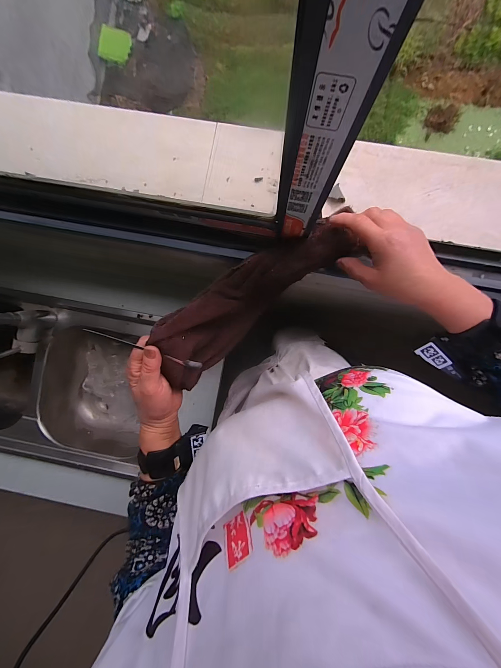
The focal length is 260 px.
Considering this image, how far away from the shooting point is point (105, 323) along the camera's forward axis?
0.728 m

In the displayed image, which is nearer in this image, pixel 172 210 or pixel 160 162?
pixel 172 210

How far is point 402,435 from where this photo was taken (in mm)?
187

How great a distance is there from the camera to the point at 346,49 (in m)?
0.126

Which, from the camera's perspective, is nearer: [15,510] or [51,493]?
[51,493]

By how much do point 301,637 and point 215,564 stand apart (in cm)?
7.9

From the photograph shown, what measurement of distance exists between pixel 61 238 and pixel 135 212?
0.190 meters

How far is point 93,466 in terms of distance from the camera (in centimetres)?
63.7

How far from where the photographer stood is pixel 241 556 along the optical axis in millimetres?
178

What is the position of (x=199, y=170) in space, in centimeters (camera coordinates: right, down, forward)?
(-8.0, -25.8, 41.6)

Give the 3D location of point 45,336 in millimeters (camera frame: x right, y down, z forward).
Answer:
(-500, 5, 644)

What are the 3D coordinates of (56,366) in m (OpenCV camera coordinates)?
(-0.551, 0.092, 0.750)

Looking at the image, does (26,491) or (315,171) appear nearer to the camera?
(315,171)

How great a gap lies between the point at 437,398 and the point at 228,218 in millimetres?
326

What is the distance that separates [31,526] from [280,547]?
7.687 feet

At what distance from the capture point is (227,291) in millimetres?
422

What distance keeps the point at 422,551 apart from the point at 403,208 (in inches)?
17.00

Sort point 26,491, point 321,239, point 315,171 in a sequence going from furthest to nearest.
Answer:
point 26,491 → point 321,239 → point 315,171

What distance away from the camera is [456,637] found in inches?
4.30

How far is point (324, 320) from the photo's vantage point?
0.687 m

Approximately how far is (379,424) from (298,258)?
10.10 inches

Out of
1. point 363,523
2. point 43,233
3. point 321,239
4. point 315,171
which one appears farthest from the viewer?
point 43,233

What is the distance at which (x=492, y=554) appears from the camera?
12.2 centimetres
